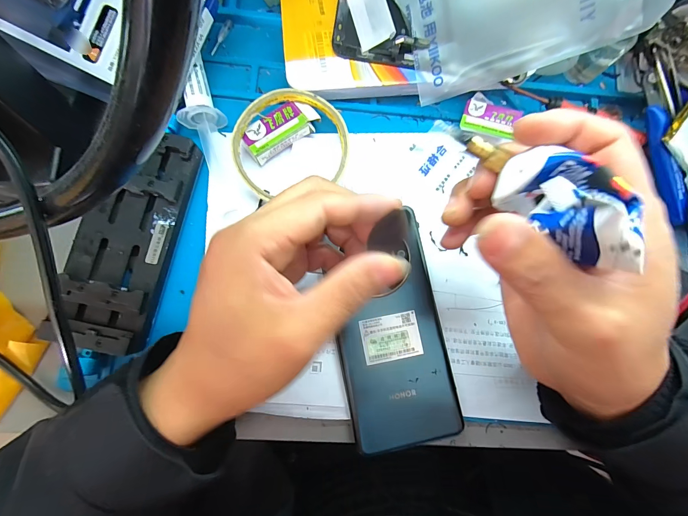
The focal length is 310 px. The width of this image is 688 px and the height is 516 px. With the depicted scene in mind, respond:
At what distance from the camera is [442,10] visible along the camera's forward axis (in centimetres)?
20.9

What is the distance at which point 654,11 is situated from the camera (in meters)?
0.176

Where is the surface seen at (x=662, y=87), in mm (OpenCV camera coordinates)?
(231, -123, 227)

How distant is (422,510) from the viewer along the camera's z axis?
0.927 feet

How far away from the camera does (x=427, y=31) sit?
0.715 feet

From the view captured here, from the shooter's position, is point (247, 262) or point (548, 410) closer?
point (247, 262)

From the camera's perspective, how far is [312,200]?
5.65 inches

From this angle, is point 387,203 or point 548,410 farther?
point 548,410

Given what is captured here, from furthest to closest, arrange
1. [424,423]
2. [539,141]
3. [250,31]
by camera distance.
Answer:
1. [250,31]
2. [424,423]
3. [539,141]

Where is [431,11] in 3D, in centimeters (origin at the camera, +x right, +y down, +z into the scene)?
(6.0, -16.7, 21.2)

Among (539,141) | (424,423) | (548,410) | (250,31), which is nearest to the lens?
(539,141)

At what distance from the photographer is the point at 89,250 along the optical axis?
0.692ft

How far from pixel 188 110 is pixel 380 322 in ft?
0.671

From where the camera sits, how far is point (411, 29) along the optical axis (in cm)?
22.1

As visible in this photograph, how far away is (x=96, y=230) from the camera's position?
0.213 meters

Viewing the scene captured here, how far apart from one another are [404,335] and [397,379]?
30 mm

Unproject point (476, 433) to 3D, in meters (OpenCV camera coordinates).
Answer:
(0.096, 0.127, 0.225)

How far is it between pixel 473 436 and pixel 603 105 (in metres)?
0.281

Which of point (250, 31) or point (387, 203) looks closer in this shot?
point (387, 203)

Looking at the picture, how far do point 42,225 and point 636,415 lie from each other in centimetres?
28.0

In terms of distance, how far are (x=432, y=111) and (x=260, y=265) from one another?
0.197 meters

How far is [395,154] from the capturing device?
9.65 inches

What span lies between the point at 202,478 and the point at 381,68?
0.277m
